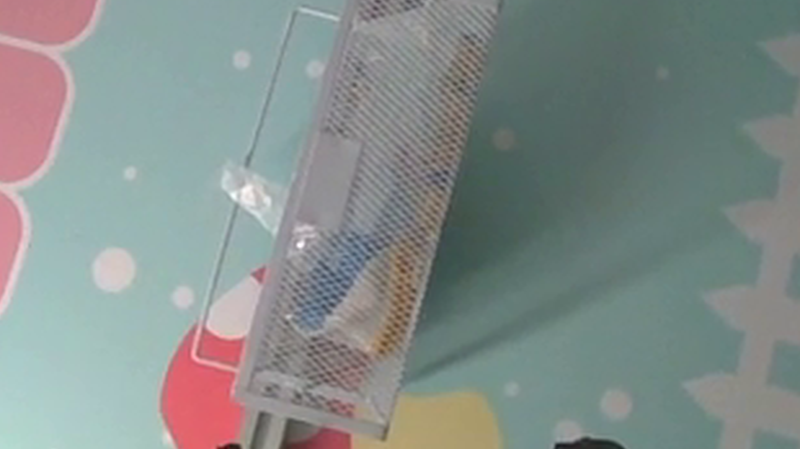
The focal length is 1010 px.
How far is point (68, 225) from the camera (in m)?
0.680
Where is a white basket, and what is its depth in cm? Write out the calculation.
Location: (336, 313)
Edge pixels: (294, 180), (443, 221)
Apparent size = √((443 − 294)² + (221 − 180)²) = 155 px
Actual size ≈ 8.4 cm
Depth = focal length × actual size ÷ apparent size = 1010 × 8.4 ÷ 155 = 54.7 cm
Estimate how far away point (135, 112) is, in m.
0.690
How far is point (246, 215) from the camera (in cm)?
67.2
